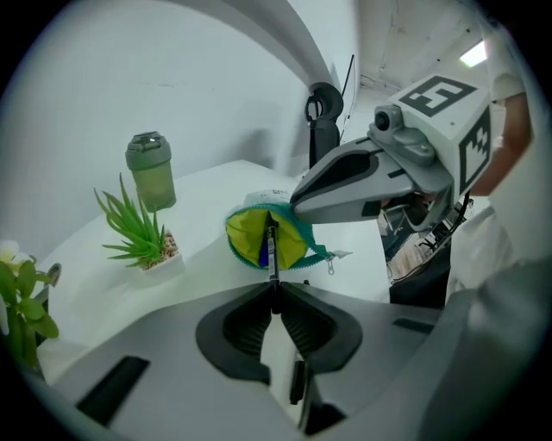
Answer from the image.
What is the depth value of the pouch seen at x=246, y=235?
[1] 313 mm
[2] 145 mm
2
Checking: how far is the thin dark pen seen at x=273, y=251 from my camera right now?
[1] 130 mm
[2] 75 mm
1
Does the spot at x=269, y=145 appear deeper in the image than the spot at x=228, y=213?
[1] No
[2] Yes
2
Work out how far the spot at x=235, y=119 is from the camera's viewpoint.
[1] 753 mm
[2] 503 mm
2
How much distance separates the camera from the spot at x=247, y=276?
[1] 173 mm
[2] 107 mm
1
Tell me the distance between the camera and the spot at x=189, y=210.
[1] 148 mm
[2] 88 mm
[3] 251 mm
3
